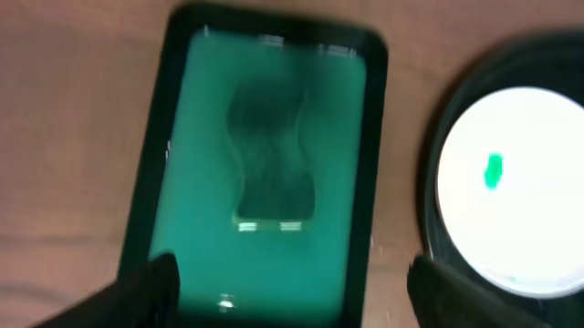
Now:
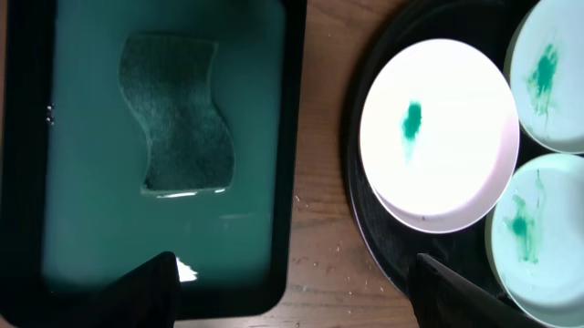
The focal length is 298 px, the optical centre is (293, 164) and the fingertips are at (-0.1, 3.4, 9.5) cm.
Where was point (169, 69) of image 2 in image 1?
[266, 114]
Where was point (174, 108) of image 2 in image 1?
[267, 148]
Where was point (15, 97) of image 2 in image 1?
[150, 131]
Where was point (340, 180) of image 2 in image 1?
[416, 225]
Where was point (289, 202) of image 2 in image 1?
[367, 240]
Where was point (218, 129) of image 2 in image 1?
[302, 169]
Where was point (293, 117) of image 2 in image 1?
[372, 159]
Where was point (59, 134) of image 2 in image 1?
[173, 165]
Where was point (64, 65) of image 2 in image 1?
[185, 108]
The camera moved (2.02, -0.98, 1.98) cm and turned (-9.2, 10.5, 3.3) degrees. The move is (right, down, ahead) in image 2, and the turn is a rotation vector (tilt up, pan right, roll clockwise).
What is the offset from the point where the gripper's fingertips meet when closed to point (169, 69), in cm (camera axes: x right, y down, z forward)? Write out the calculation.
Same point in image 1: (266, 114)
Lens distortion: small
Without the rotation = (266, 114) rotated by (9.2, -10.5, -3.3) degrees = (202, 64)
Parallax in x = 202 − 169 = 33 px
Pixels from centre = 202 − 293 = -91 px
Depth = (focal length × move right − pixels from centre × move ahead) ÷ parallax = (298 × 2.02 − (-91) × 1.98) ÷ 33 = (601.96 − (-180.18)) ÷ 33 = 782.14 ÷ 33 = 23.7 cm
Right of the camera = (x − centre x) × depth ÷ focal length = (169 − 293) × 23.7 ÷ 298 = -9.9 cm
Down from the camera = (y − centre y) × depth ÷ focal length = (69 − 164) × 23.7 ÷ 298 = -7.6 cm
From the fingertips = (right, down, depth) − fingertips = (-9.9, -7.6, 23.7) − (-0.1, 3.4, 9.5) = (-9.8, -11.0, 14.2) cm
Between the fingers? no
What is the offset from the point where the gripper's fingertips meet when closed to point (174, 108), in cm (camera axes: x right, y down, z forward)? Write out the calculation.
Same point in image 1: (267, 148)
Lens distortion: small
Without the rotation = (267, 148) rotated by (9.2, -10.5, -3.3) degrees = (207, 101)
Parallax in x = 207 − 174 = 33 px
Pixels from centre = 207 − 293 = -86 px
Depth = (focal length × move right − pixels from centre × move ahead) ÷ parallax = (298 × 2.02 − (-86) × 1.98) ÷ 33 = (601.96 − (-170.28)) ÷ 33 = 772.24 ÷ 33 = 23.4 cm
Right of the camera ≈ -9.5 cm
Down from the camera ≈ -4.4 cm
From the fingertips = (right, down, depth) − fingertips = (-9.5, -4.4, 23.4) − (-0.1, 3.4, 9.5) = (-9.4, -7.8, 13.9) cm
Between the fingers? no
